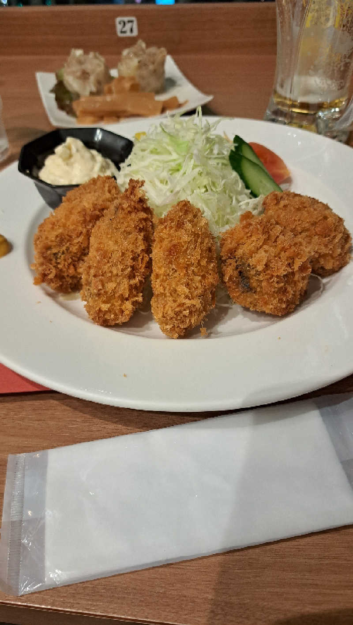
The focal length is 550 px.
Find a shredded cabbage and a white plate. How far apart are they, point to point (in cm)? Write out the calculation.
Shredded cabbage: pixel (189, 171), depth ≈ 35.7 cm
White plate: pixel (170, 89), depth ≈ 57.3 cm
Offset across the image ≈ 14.2 cm
Depth offset = 57.3 - 35.7 = 21.6 cm
Total distance = sqrt(offset across the image^2 + depth offset^2) = sqrt(14.2^2 + 21.6^2) = 25.8 cm
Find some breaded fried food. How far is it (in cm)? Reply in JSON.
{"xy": [118, 259], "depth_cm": 30.6}
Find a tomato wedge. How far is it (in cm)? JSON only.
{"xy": [272, 162], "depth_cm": 40.2}
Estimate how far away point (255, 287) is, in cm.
30.5
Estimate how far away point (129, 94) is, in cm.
50.9
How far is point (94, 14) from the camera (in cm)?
62.2
